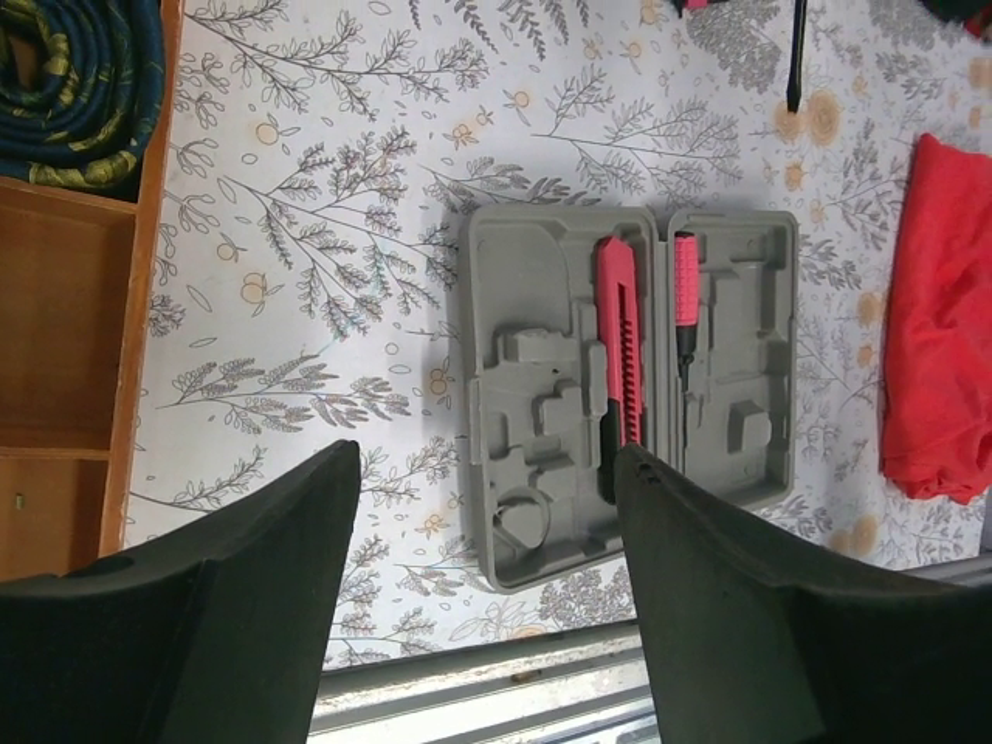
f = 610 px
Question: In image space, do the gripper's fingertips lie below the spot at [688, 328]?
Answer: yes

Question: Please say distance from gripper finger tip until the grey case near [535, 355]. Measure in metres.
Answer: roughly 0.170 m

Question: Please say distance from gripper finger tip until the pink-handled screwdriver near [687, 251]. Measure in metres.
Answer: roughly 0.254 m

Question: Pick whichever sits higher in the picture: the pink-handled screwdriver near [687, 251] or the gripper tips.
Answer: the pink-handled screwdriver near [687, 251]

